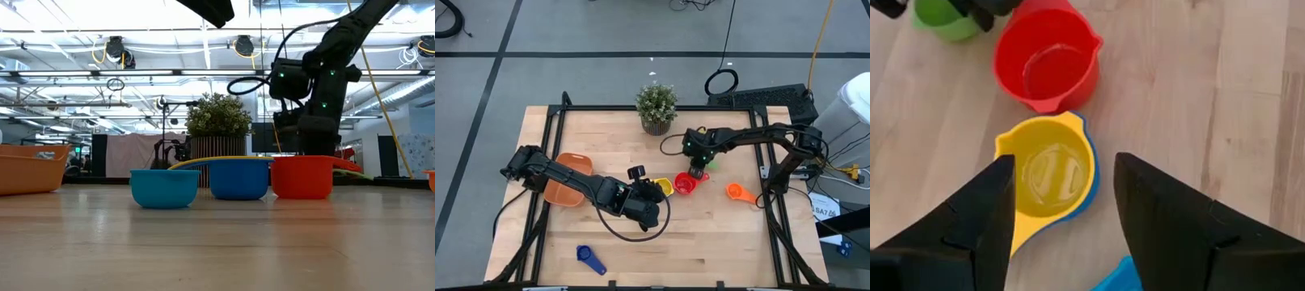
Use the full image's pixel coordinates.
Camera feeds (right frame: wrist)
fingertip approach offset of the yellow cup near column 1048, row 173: 17.7 cm
